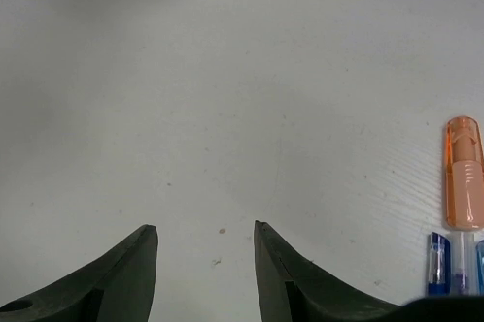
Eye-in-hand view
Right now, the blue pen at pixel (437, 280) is 203 mm from the gripper tips.
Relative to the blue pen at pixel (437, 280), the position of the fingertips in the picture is higher.
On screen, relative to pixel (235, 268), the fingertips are higher.
